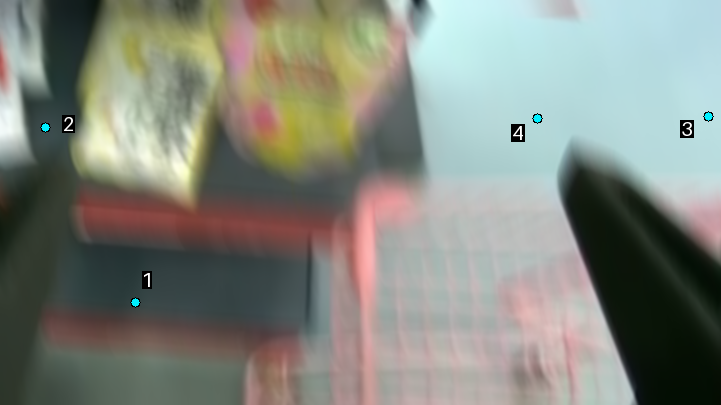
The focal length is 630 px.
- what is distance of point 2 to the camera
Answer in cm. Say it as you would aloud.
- sixty-three centimetres
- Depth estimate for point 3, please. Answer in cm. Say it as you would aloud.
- one hundred seventy-three centimetres
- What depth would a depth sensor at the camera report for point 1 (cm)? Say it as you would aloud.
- ninety-six centimetres
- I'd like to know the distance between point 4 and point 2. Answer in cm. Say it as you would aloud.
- one hundred twenty-one centimetres
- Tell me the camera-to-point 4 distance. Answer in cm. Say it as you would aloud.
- one hundred fifty-eight centimetres
